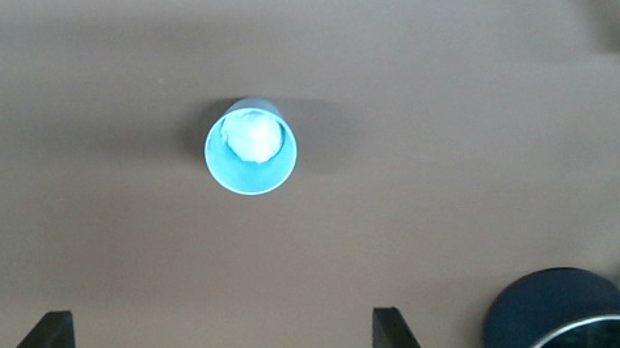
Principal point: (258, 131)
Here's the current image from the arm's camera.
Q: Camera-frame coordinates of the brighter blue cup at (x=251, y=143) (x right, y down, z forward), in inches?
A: (-0.3, 0.4, 19.2)
